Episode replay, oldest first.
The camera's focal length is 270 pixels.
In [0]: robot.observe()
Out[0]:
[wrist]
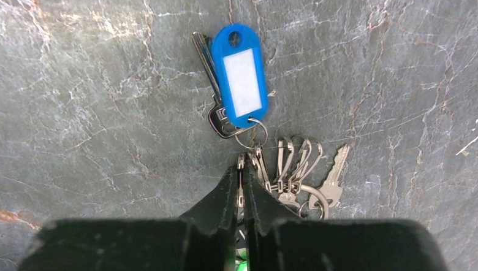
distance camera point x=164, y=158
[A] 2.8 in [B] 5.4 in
[B] 5.4 in
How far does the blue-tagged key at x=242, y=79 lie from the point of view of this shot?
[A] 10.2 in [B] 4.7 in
[B] 4.7 in
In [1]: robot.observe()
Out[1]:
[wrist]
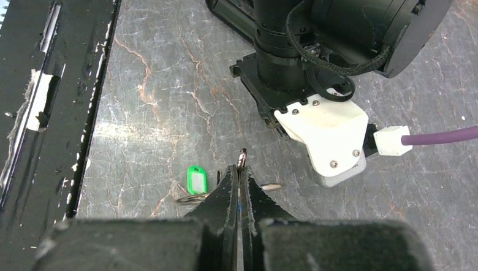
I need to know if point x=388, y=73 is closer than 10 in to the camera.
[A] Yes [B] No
[A] Yes
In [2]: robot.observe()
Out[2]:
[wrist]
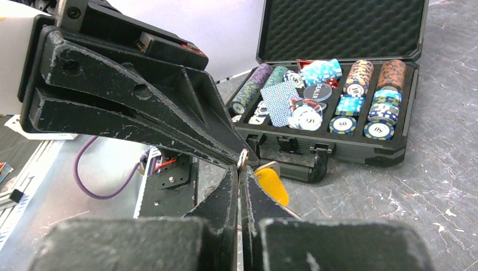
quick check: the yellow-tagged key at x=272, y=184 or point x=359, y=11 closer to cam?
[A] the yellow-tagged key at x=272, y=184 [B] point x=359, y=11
[A] the yellow-tagged key at x=272, y=184
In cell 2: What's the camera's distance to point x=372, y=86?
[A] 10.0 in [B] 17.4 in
[B] 17.4 in
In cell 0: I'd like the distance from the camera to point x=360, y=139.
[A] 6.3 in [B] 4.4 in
[A] 6.3 in
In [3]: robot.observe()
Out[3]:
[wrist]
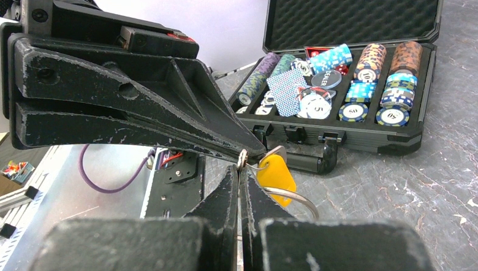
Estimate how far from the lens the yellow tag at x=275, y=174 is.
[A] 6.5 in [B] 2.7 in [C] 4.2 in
[A] 6.5 in
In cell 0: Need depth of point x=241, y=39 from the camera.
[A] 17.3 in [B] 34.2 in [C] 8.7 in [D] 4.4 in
[D] 4.4 in
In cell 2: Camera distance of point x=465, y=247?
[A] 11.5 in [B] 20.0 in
[A] 11.5 in
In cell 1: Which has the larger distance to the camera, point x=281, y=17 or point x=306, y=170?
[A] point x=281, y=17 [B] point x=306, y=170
[B] point x=306, y=170
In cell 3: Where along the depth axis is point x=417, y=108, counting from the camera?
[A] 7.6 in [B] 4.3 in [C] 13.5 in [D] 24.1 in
[C] 13.5 in
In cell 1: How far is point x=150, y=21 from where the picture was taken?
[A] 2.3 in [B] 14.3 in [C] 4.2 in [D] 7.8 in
[B] 14.3 in
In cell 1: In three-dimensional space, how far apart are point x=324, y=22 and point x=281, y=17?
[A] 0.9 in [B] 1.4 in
[B] 1.4 in
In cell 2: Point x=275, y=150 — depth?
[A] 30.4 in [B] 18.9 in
[B] 18.9 in
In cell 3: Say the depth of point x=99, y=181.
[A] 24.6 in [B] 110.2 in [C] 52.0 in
[A] 24.6 in
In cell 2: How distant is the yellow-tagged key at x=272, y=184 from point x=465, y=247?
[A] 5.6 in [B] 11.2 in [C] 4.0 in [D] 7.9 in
[B] 11.2 in
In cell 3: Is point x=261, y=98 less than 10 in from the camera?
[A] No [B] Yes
[A] No
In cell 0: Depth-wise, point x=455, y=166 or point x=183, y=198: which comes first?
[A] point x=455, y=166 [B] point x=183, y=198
[B] point x=183, y=198
